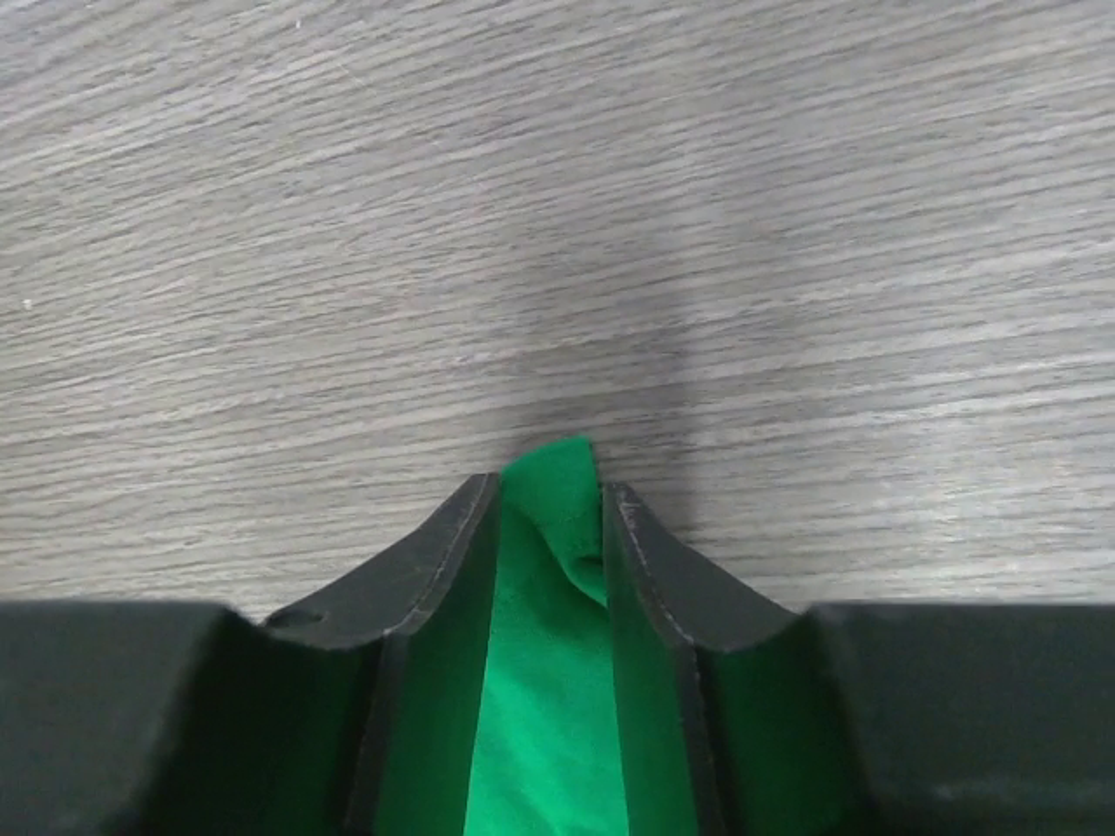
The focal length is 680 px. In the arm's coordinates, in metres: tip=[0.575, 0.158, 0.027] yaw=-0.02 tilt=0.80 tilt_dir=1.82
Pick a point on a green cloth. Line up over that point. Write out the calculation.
Green cloth: pixel (547, 779)
Spot straight below the gripper: (550, 497)
Offset right in the image ≈ -0.001 m
Offset up in the image ≈ -0.071 m
Image right, in the arm's axes = (cos(yaw), sin(yaw)) = (cos(-0.02), sin(-0.02)) = (1.000, -0.020)
Image up, in the arm's axes = (-sin(yaw), cos(yaw)) = (0.020, 1.000)
Move = offset right × image right + offset up × image up = -0.001 × (1.000, -0.020) + (-0.071) × (0.020, 1.000) = (-0.002, -0.071) m
Target = tip + move = (0.575, 0.158) + (-0.002, -0.071) = (0.573, 0.087) m
Length of the move = √((-0.002)² + (-0.071)²) = 0.071 m
Already lined up (within 0.02 m)? 0.071 ≥ 0.02, so no
